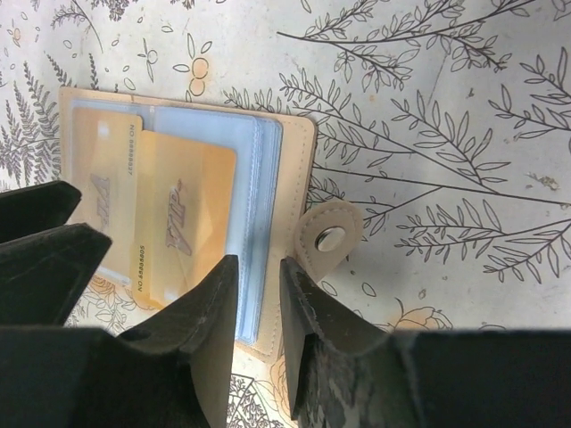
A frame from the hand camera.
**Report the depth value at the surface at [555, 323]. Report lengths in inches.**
~4.5 in.

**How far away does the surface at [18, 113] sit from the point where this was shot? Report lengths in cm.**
~25.1 cm.

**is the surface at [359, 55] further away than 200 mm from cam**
No.

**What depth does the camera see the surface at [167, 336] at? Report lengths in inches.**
~2.8 in.

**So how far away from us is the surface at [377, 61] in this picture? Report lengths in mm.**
~130 mm.

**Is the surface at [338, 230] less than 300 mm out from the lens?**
Yes.

